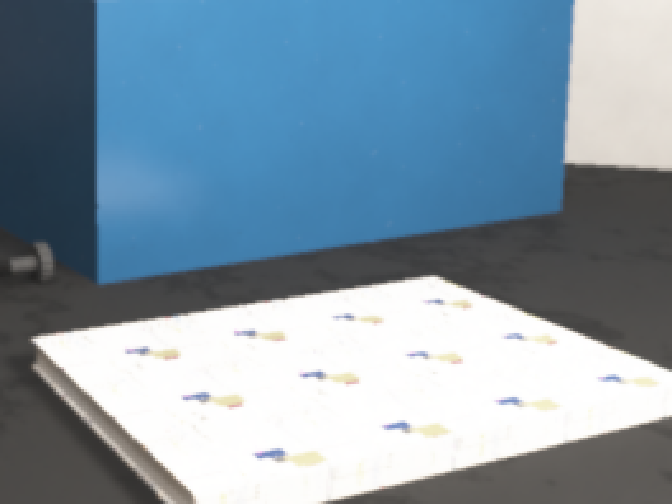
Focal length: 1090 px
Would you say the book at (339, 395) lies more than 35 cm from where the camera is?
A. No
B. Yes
B. Yes
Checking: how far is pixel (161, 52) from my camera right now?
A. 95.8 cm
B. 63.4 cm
B. 63.4 cm
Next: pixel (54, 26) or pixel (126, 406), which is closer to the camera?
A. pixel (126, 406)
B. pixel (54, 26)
A. pixel (126, 406)
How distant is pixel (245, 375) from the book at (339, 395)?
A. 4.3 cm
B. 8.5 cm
A. 4.3 cm
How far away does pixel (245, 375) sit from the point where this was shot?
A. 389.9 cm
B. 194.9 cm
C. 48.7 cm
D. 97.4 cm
C. 48.7 cm
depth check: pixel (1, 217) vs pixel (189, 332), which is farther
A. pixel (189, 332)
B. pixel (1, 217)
B. pixel (1, 217)
